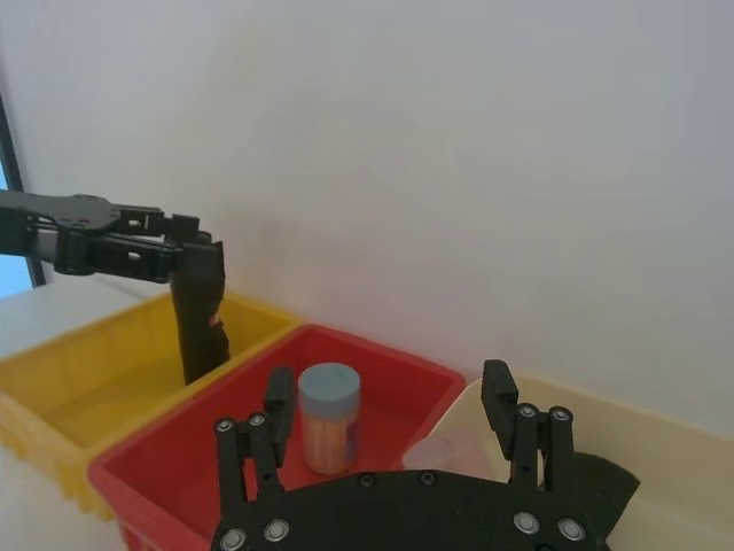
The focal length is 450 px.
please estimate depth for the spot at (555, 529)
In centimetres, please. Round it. 10
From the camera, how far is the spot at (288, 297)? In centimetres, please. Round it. 52
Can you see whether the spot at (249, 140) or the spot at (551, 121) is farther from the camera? spot at (249, 140)
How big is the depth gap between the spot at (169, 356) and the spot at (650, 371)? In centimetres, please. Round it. 18
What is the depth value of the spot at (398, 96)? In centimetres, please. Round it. 38
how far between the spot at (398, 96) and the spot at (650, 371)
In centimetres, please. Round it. 30
